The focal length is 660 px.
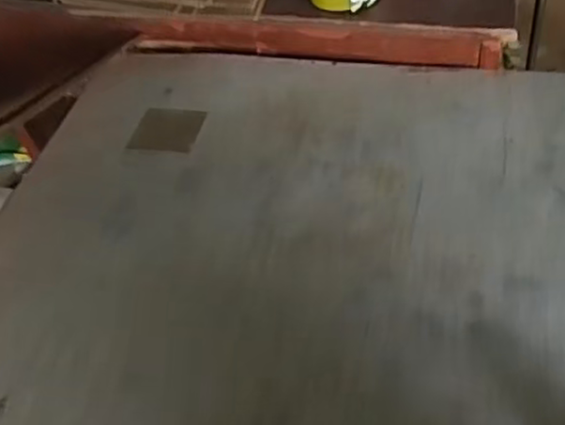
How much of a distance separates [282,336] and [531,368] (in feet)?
0.840

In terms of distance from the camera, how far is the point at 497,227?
761 mm

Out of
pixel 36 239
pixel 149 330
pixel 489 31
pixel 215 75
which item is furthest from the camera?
pixel 215 75

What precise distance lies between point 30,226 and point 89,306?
15.1 centimetres

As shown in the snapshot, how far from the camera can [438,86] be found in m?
0.932

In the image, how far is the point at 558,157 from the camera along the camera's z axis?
0.818 meters

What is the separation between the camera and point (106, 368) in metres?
0.691

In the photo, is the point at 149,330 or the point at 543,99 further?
the point at 543,99

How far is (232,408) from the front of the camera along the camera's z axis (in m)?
0.647

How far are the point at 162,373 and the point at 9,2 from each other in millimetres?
699

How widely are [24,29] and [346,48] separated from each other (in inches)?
21.60

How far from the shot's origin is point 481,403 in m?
0.603

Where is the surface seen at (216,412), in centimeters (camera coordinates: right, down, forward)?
(-6.4, 19.5, 64.6)

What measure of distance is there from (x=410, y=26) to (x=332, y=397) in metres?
0.566

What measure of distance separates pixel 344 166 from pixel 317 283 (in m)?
0.189

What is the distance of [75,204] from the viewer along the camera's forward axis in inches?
33.17

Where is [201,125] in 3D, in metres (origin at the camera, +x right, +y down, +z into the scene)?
(-0.112, -0.121, 0.937)

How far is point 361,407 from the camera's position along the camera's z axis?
621 millimetres

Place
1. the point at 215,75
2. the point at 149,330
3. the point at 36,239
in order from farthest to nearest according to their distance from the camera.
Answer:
1. the point at 215,75
2. the point at 36,239
3. the point at 149,330

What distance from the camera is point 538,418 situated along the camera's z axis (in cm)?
58.4

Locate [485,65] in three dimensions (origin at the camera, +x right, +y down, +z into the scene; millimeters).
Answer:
(298, -215, 946)

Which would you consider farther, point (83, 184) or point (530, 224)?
point (83, 184)

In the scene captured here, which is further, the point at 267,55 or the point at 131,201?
the point at 267,55
